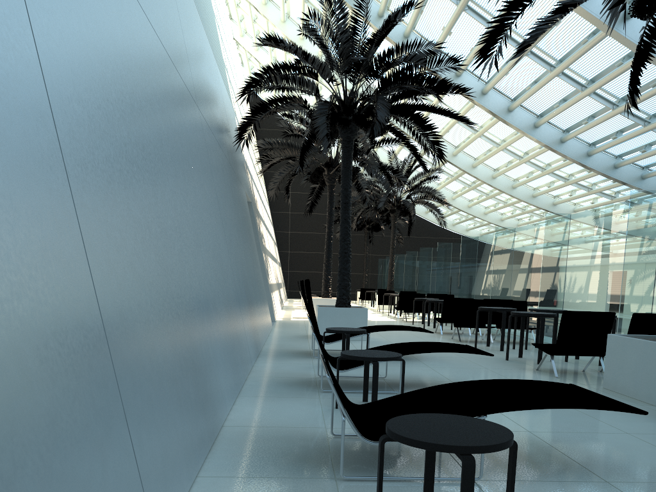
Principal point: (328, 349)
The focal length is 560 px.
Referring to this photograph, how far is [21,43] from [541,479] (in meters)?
3.31

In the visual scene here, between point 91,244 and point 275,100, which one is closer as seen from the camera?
point 91,244

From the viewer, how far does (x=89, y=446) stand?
185 cm

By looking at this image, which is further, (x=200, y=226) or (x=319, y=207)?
(x=319, y=207)

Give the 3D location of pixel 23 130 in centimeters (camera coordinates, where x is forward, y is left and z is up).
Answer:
(181, 99, 71)

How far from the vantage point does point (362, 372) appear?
283 inches

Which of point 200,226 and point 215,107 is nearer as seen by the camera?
point 200,226

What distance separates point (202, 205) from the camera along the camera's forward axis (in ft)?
18.3

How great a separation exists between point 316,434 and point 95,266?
7.70 feet

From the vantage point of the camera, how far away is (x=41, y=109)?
199cm

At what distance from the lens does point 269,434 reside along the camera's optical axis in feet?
13.6

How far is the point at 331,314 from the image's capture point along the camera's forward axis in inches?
436

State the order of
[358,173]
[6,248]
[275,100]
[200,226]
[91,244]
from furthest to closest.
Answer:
[358,173] > [275,100] > [200,226] > [91,244] > [6,248]

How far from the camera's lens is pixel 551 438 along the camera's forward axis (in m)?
4.31

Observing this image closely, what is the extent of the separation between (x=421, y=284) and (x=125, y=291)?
67.6 ft

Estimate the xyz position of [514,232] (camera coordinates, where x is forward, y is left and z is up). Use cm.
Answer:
(1390, -463, 293)

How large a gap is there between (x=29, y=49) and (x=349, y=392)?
4.34 m

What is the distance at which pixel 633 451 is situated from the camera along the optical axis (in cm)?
402

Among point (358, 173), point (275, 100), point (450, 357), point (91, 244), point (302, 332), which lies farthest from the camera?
point (358, 173)

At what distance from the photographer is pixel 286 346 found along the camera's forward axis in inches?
382

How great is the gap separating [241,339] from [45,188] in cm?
476

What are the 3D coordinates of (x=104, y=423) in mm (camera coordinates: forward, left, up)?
(2011, 806, -263)

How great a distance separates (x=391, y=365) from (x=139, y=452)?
19.1 feet
